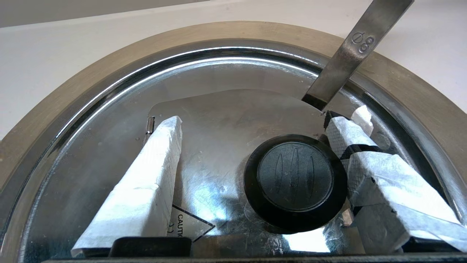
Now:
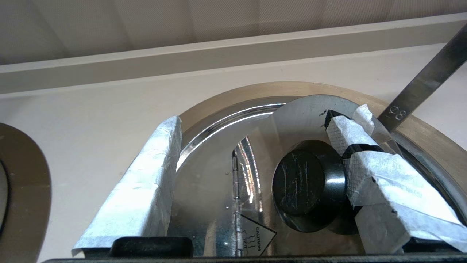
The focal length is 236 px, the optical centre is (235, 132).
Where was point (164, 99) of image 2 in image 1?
[51, 62]
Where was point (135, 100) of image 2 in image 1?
[12, 65]
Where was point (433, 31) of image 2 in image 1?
out of view
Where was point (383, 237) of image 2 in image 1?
on the gripper
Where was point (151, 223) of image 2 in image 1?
on the gripper
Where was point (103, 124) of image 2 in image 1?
out of view
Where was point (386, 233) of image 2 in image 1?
on the gripper
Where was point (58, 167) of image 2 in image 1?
out of view
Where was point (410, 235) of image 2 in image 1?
on the gripper
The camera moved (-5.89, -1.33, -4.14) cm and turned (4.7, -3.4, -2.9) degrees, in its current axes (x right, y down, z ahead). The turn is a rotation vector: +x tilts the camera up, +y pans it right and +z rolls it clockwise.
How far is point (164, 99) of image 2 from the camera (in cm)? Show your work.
In image 1: (51, 62)
Lens distortion: small
Corrected for the turn = (51, 62) rotated by (-4.7, 3.4, 2.9) degrees = (79, 77)
Parallax in x = 79 - 164 = -85 px
Pixels from centre = 79 - 235 = -156 px
Depth = (focal length * move right - pixels from centre * move ahead) / parallax = (236 * (-5.89) - (-156) * (-4.14)) / (-85) = (-1390.04 - 645.84) / (-85) = -2035.88 / (-85) = 24.0 cm
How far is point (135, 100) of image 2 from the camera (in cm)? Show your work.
In image 1: (12, 65)
Lens distortion: small
Corrected for the turn = (12, 65) rotated by (-4.7, 3.4, 2.9) degrees = (44, 78)
Parallax in x = 44 - 135 = -91 px
Pixels from centre = 44 - 235 = -191 px
Depth = (focal length * move right - pixels from centre * move ahead) / parallax = (236 * (-5.89) - (-191) * (-4.14)) / (-91) = (-1390.04 - 790.74) / (-91) = -2180.78 / (-91) = 24.0 cm
